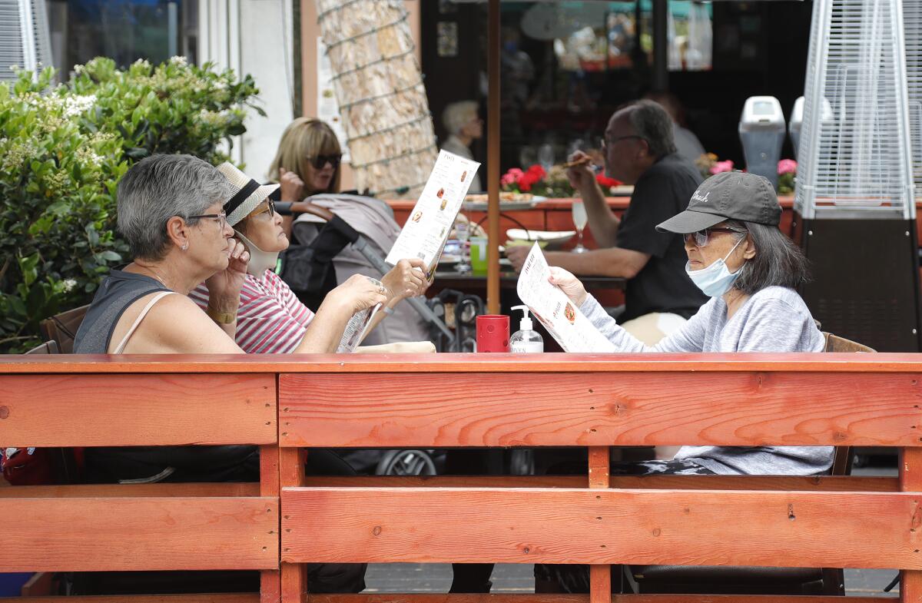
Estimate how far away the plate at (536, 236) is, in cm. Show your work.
Edge pixels: (505, 233), (575, 235)
True size ≈ 38.1 cm
Size in pixels = sqrt((575 - 505)^2 + (235 - 233)^2) = 70 px
Focal length ≈ 2130 px
Distance from the camera = focal length * true size / size in pixels = 2130 * 38.1 / 70 = 1159.3 cm
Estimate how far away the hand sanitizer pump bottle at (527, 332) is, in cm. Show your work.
Edge pixels: (524, 305), (524, 353)
True size ≈ 13.4 cm
Size in pixels = 353 - 305 = 48 px
Distance from the camera = focal length * true size / size in pixels = 2130 * 13.4 / 48 = 594.6 cm
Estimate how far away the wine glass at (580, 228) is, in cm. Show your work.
Edge pixels: (579, 199), (580, 253)
True size ≈ 27.5 cm
Size in pixels = sqrt((580 - 579)^2 + (253 - 199)^2) = 54 px
Distance from the camera = focal length * true size / size in pixels = 2130 * 27.5 / 54 = 1084.7 cm
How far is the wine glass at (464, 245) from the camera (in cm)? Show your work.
Edge pixels: (463, 216), (462, 274)
True size ≈ 30.9 cm
Size in pixels = sqrt((463 - 462)^2 + (274 - 216)^2) = 58 px
Distance from the camera = focal length * true size / size in pixels = 2130 * 30.9 / 58 = 1134.8 cm
